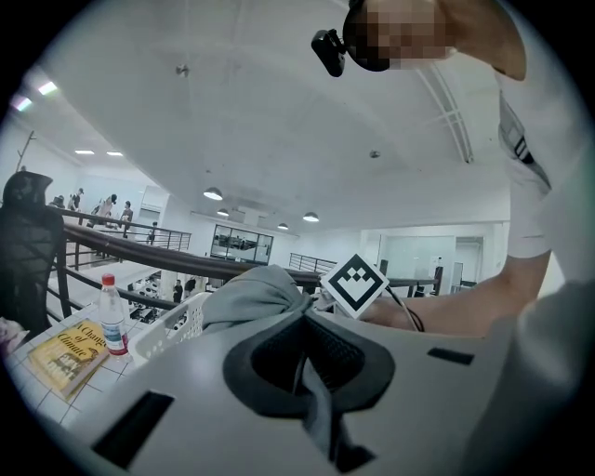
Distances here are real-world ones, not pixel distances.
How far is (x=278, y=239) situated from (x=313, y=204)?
314.4 centimetres

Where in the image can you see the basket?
[172,321]

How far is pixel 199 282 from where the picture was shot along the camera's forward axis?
6.367m

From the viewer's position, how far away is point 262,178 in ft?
13.856

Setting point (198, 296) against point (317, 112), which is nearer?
point (198, 296)

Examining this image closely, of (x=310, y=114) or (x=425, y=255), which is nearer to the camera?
(x=310, y=114)

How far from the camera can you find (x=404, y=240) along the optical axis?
13.877 ft

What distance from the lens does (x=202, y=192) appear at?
5257 millimetres

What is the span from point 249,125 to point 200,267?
10.407 ft

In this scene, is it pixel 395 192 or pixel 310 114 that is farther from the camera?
pixel 395 192

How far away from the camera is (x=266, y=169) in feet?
12.423

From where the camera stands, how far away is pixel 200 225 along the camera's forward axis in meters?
6.294

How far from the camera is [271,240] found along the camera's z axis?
759.0cm

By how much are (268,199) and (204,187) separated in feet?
8.875

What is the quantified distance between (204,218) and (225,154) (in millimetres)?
4459

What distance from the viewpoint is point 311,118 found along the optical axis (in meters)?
2.088

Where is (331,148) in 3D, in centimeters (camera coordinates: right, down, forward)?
(72.1, -201.9, 272.0)

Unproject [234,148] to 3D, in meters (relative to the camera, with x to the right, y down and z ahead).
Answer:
(-1.625, -2.329, 3.002)
